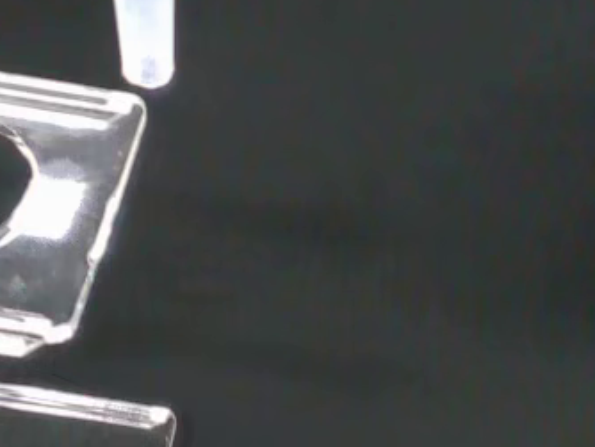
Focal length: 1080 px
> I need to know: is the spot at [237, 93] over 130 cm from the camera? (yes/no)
No.
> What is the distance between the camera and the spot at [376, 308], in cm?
46.7
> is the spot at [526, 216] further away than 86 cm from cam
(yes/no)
No.
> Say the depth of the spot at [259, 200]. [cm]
50.3
